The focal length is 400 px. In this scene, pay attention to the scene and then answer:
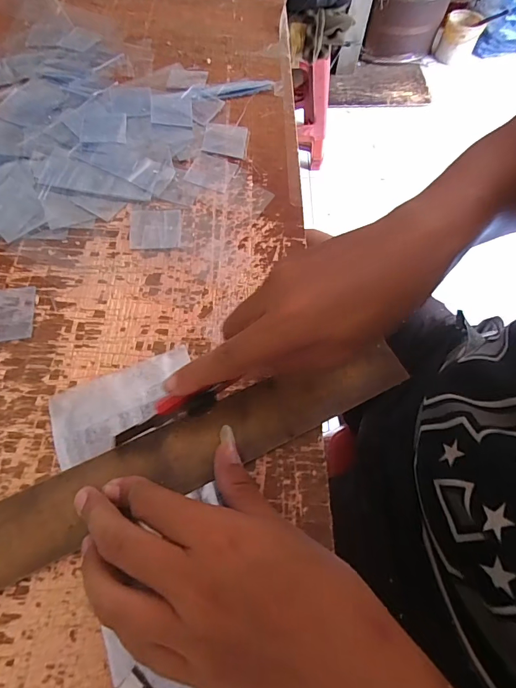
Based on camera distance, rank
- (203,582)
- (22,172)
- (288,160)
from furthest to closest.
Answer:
(288,160), (22,172), (203,582)

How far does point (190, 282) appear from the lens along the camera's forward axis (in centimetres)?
34.6

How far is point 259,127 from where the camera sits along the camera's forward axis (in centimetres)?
43.5

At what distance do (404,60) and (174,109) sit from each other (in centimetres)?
222.9

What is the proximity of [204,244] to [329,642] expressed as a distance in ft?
0.956

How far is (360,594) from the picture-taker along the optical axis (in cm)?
21.9

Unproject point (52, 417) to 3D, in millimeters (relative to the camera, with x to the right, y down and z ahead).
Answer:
(-148, 50, 291)

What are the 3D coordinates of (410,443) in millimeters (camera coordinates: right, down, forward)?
(166, 104, 460)

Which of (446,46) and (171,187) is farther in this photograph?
(446,46)

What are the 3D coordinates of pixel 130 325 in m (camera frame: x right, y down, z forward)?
(-0.105, -0.018, 0.324)

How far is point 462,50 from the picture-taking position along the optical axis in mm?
1997

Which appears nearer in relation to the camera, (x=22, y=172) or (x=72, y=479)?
(x=72, y=479)

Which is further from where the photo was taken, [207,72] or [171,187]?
[207,72]

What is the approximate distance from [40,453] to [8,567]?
0.065 metres

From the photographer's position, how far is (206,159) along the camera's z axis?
15.86 inches

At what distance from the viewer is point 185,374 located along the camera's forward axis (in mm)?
251

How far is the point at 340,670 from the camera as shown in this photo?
19.8 cm

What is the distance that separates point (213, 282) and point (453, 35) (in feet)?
8.295

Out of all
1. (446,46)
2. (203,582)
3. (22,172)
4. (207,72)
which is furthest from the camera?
(446,46)

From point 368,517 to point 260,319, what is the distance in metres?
0.300

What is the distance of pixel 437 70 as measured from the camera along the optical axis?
2048mm

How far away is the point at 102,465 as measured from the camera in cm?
27.7

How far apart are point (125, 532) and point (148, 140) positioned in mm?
366
